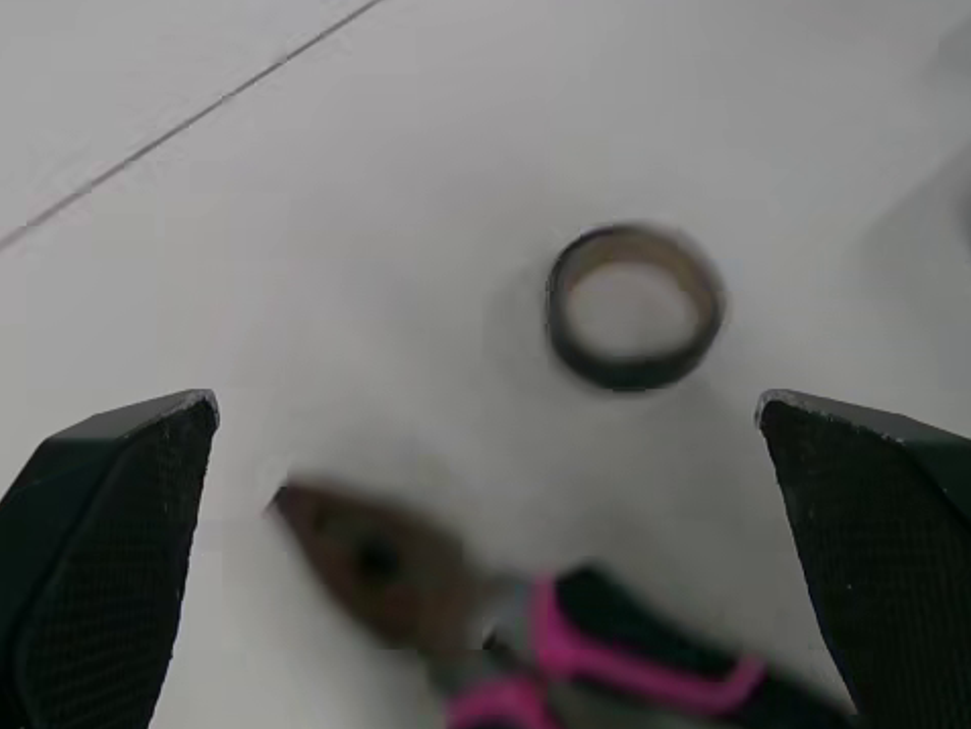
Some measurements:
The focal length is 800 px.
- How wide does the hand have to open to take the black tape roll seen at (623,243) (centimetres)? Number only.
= 4.2
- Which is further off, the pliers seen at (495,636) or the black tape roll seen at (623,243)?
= black tape roll
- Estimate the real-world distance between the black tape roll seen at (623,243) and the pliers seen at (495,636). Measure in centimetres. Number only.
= 10.2
